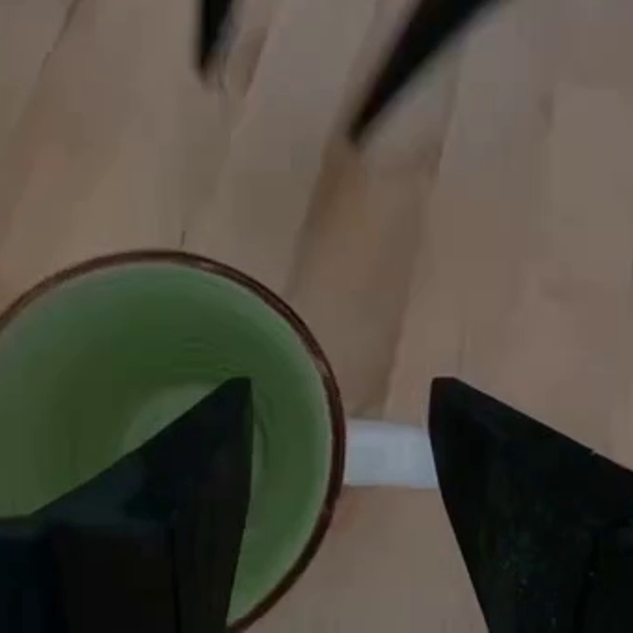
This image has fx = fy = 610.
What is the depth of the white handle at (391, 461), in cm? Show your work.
Actual span ≈ 2.3 cm
Opposite edges: (390, 485), (393, 426)
Span in the image = √((393 − 390)² + (485 − 426)²) = 59 px
Depth = focal length × actual span ÷ span in the image = 610 × 2.3 ÷ 59 = 23.8 cm
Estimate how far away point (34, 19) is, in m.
0.28
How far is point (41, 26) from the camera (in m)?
0.28
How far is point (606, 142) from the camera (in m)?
0.28
